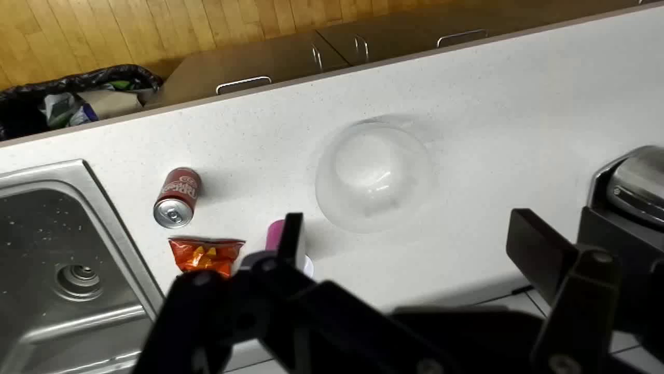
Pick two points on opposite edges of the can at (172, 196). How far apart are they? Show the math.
True span ≈ 5.2 cm
Endpoints: (160, 193), (195, 202)
Apparent span = √((195 - 160)² + (202 - 193)²) = 36 px
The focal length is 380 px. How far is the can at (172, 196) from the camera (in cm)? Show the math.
Distance = focal length × true span / apparent span = 380 × 5.2 / 36 = 54.9 cm
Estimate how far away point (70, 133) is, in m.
0.58
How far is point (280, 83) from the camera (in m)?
0.61
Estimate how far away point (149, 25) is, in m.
1.25
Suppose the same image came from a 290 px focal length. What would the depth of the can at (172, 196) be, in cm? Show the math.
Distance = focal length × true span / apparent span = 290 × 5.2 / 36 = 41.9 cm
